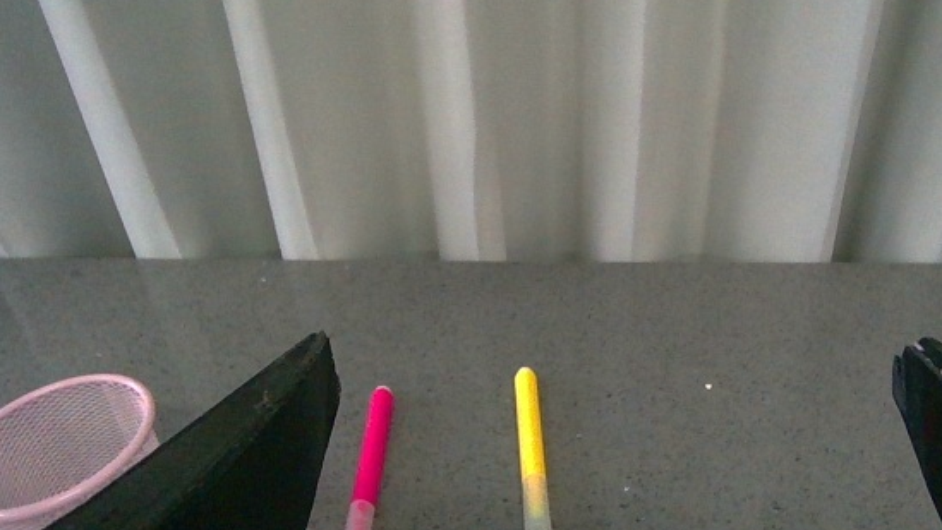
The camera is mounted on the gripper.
Operator: tool tip to the pink pen @ (371, 460), distance please
A: 0.38 m
B: 1.78 m
C: 3.84 m
D: 0.83 m
Robot: A
